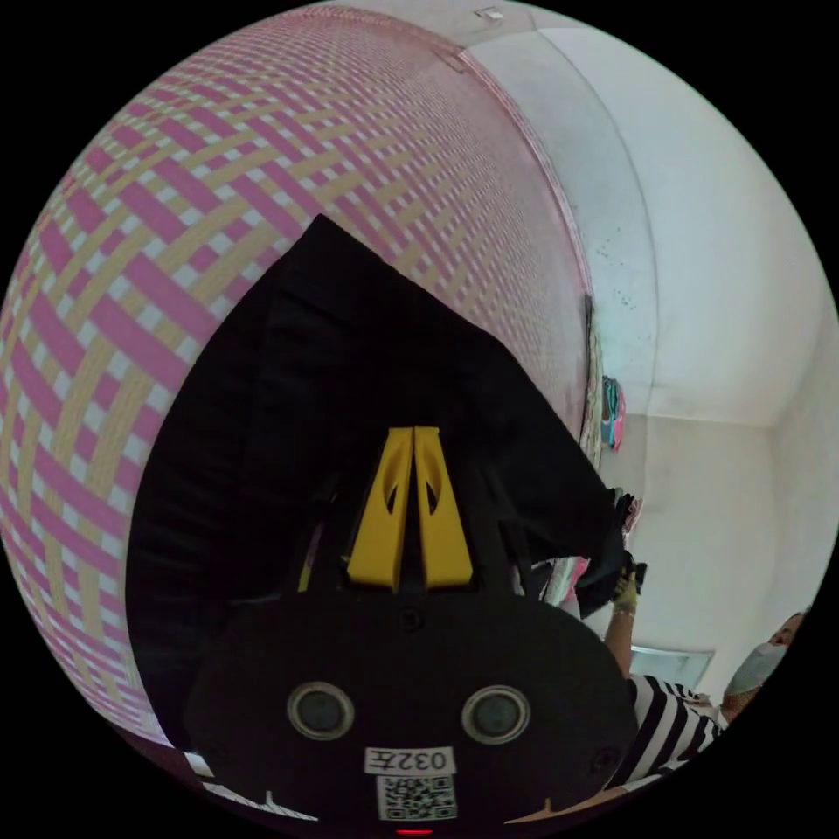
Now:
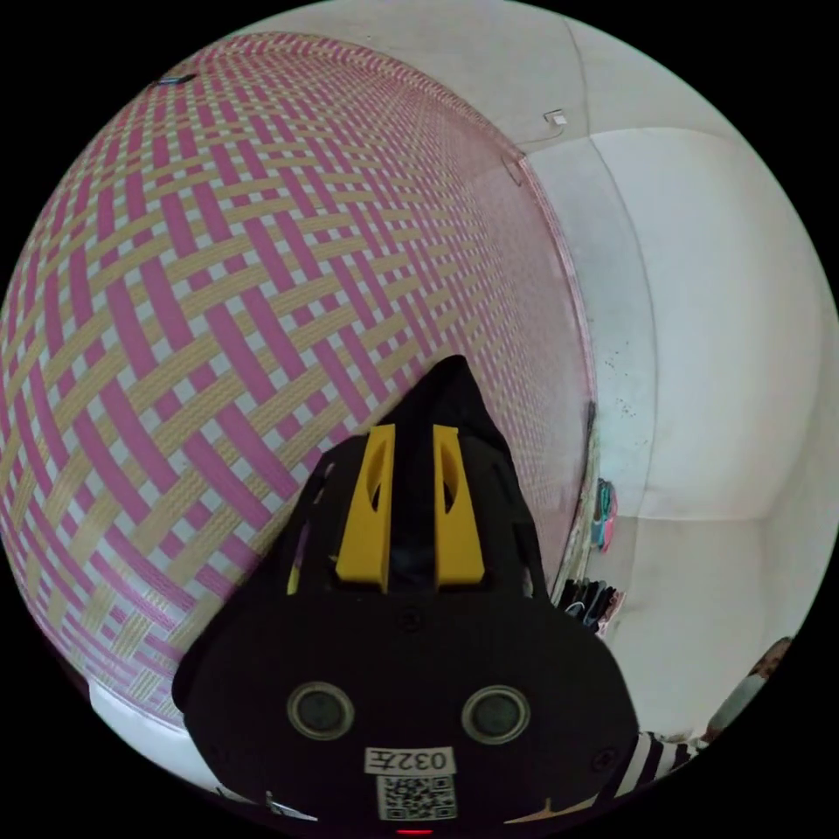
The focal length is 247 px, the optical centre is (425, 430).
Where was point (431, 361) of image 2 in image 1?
[398, 268]
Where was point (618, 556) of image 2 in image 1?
[630, 456]
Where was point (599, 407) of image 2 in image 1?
[595, 300]
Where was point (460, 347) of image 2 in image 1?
[432, 245]
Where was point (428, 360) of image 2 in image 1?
[393, 265]
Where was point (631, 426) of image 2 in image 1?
[631, 319]
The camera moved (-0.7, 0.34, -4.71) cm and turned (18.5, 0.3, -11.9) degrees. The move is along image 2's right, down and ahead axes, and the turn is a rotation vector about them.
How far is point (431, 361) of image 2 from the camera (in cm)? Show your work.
Match in image 1: (398, 268)
Lens distortion: too large to triangulate
Estimated depth ≈ 23.7 cm
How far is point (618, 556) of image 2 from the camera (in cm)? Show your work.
Match in image 1: (630, 456)
Lens distortion: too large to triangulate
Estimated depth ≈ 187.1 cm
